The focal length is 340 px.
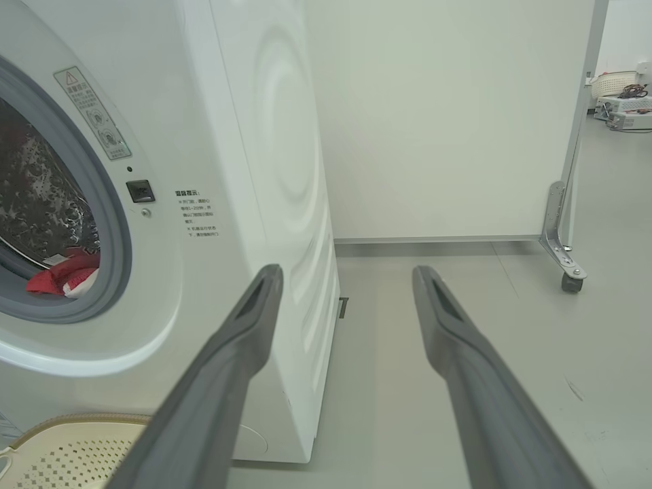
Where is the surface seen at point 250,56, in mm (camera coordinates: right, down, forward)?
(-80, -199, 364)

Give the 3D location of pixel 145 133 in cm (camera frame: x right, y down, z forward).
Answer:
(-15.0, -9.2, 28.4)

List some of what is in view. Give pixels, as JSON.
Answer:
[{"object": "steel drum", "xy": [27, 195]}]

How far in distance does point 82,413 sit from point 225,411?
607 millimetres

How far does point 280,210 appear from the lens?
43.2 cm

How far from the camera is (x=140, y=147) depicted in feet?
1.004

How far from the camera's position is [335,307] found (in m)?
0.861

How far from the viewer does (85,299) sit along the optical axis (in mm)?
405

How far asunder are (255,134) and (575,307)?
0.848 meters

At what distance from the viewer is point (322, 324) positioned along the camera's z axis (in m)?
0.673

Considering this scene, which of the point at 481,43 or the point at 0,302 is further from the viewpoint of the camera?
the point at 481,43

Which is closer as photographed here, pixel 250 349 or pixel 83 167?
pixel 250 349

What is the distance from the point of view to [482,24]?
2.459 feet

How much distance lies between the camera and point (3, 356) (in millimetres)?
462

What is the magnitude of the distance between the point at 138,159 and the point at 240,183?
94mm

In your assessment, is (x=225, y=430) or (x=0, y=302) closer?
(x=225, y=430)

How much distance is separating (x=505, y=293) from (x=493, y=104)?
47.8 centimetres

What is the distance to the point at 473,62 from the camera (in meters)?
0.788
